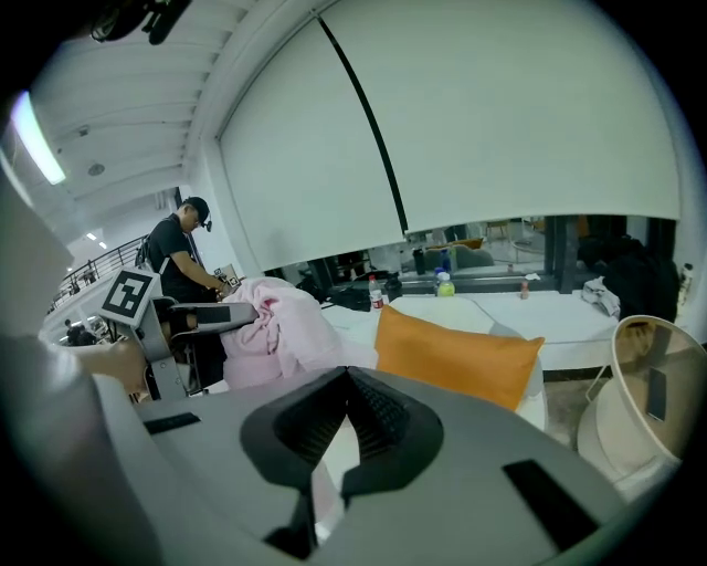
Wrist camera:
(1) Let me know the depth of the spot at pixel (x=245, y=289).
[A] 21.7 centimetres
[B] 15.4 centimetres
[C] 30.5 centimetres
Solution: [A] 21.7 centimetres
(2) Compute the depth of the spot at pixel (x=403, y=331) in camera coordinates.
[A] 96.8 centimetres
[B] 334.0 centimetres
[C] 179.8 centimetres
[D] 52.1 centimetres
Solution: [D] 52.1 centimetres
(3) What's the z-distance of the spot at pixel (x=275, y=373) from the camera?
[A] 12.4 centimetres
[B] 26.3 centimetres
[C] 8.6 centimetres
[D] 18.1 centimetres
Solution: [D] 18.1 centimetres
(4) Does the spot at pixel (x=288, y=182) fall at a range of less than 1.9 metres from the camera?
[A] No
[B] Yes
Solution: [B] Yes
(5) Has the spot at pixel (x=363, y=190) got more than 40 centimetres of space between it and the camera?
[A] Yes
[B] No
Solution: [A] Yes
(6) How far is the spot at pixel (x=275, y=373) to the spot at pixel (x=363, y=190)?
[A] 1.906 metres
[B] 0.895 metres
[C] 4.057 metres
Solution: [B] 0.895 metres
